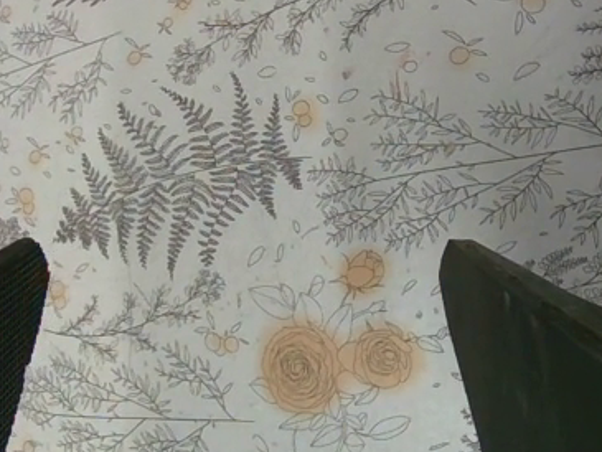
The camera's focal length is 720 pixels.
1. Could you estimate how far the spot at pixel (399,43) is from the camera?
0.329 metres
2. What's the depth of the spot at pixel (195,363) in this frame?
0.369 metres
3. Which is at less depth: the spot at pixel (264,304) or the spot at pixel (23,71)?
The spot at pixel (264,304)
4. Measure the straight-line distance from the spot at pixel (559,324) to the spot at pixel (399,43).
0.249 metres
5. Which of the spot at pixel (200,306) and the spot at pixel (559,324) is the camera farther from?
The spot at pixel (200,306)
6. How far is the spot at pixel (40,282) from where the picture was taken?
0.145 metres
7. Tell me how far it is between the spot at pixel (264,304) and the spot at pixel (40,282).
0.214 metres
